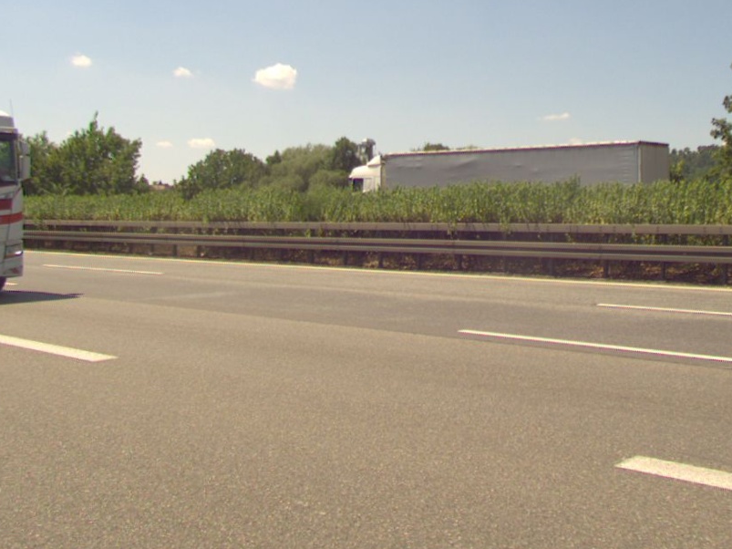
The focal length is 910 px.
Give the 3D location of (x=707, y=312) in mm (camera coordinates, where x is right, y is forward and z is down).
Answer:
(5194, 13549, 557)

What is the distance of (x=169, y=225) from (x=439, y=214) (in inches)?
544

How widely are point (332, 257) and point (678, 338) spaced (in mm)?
15785

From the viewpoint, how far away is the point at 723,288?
57.1 feet

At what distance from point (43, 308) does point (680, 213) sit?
39.9 ft

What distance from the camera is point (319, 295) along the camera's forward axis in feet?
57.4

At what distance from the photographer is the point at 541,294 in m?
17.0

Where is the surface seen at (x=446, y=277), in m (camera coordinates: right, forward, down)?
(1.97, 22.10, 0.07)

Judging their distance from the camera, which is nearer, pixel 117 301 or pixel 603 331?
pixel 603 331

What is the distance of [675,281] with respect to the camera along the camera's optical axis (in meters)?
18.4

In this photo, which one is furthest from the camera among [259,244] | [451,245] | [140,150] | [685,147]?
[140,150]

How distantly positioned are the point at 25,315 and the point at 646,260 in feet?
37.6

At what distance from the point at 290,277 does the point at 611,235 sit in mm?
8174

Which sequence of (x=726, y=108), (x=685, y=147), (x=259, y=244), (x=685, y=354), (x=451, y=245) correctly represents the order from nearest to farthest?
1. (x=685, y=354)
2. (x=451, y=245)
3. (x=259, y=244)
4. (x=685, y=147)
5. (x=726, y=108)

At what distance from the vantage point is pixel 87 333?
12.2m

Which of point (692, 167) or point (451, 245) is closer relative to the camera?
point (451, 245)

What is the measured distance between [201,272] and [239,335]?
1415cm

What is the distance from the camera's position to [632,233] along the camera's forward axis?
723 inches

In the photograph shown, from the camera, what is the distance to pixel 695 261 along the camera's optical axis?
17.2 metres

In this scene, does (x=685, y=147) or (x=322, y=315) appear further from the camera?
(x=685, y=147)

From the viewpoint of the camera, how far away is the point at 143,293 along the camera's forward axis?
1869 cm

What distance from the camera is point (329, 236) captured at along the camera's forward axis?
2494 centimetres

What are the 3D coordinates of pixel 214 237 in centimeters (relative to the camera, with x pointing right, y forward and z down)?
(-459, 2828, -112)
